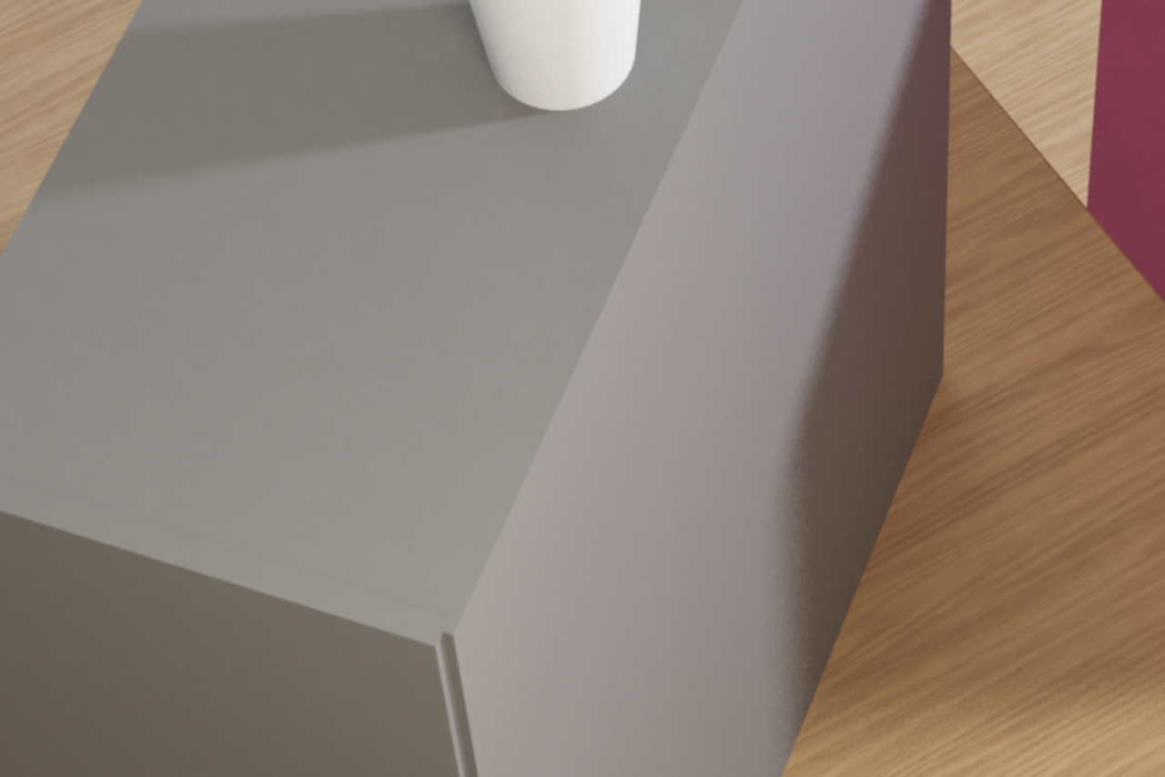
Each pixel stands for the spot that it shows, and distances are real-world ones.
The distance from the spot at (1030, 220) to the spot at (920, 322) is 0.5 ft.
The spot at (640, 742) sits 5.0 ft from the camera.
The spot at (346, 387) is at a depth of 4.2 ft.
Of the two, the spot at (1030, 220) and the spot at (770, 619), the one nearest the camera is the spot at (770, 619).
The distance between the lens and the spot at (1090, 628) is 6.1 ft.
